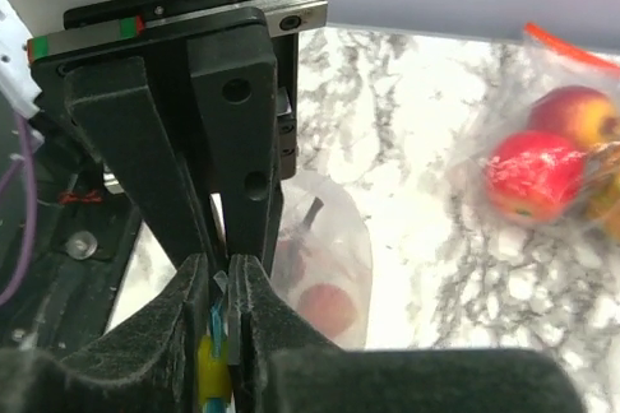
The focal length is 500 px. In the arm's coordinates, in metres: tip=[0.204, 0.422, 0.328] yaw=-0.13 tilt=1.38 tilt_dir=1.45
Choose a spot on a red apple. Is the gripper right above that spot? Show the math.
Red apple: at (535, 170)
Going straight down, the gripper lands at: (225, 280)
Gap right in the picture ≈ 0.238 m
Gap up in the picture ≈ 0.163 m
Picture right, in the arm's axes = (cos(yaw), sin(yaw)) = (cos(-0.13), sin(-0.13)) = (0.992, -0.130)
Picture up, in the arm's axes = (-sin(yaw), cos(yaw)) = (0.130, 0.992)
Move = gap right × picture right + gap up × picture up = 0.238 × (0.992, -0.130) + 0.163 × (0.130, 0.992) = (0.257, 0.131) m
Target = tip + move = (0.204, 0.422) + (0.257, 0.131) = (0.461, 0.553) m
Length of the move = √(0.257² + 0.131²) = 0.288 m
Lined up (within 0.02 m)? 0.288 ≥ 0.02, so no
